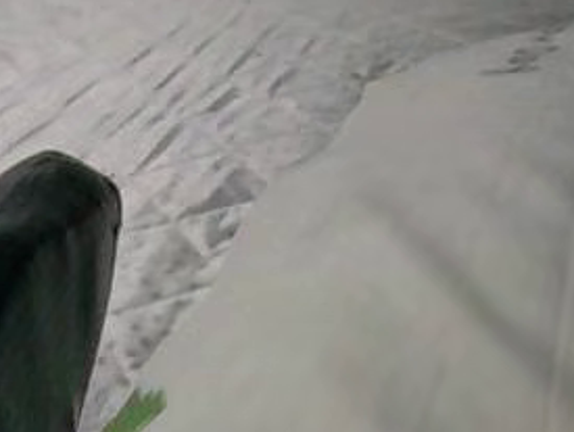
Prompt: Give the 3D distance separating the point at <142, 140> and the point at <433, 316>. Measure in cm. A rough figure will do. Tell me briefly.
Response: They're about 59 cm apart.

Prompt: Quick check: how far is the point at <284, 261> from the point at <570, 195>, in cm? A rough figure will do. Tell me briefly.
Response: approx 11 cm

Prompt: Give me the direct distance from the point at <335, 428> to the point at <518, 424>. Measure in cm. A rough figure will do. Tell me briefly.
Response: I get 5 cm.

